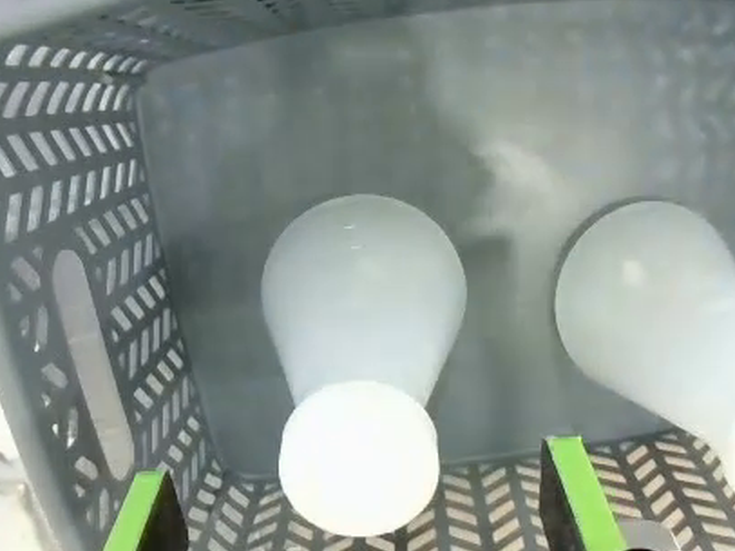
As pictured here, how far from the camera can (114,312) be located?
0.23 metres

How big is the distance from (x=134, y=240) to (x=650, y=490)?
246 mm

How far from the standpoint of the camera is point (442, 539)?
25.8cm

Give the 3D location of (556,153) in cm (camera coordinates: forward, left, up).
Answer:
(26.2, -7.9, 5.0)

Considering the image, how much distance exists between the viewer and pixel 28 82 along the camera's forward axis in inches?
6.84

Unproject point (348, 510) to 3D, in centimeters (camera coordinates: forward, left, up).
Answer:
(15.0, 0.4, -5.6)

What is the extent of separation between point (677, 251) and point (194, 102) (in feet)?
0.66

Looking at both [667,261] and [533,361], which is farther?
[533,361]

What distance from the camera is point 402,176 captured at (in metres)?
0.27

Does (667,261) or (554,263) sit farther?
(554,263)

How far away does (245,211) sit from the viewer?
273 mm

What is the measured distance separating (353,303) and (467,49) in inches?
4.76

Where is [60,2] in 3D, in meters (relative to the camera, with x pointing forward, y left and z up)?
(0.133, 0.070, 0.065)

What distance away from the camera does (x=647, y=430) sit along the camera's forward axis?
301 mm

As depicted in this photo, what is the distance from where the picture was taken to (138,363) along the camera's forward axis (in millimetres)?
243

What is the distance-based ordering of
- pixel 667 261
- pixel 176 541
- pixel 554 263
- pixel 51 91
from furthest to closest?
1. pixel 554 263
2. pixel 667 261
3. pixel 51 91
4. pixel 176 541

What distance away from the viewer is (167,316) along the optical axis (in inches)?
10.89

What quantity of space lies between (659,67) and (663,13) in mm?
24

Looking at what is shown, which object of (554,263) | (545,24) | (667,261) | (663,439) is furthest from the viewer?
(663,439)

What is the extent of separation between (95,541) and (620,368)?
0.20 metres

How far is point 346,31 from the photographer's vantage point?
250mm

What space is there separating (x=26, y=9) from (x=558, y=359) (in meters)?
0.25

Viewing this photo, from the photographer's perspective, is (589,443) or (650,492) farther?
(589,443)
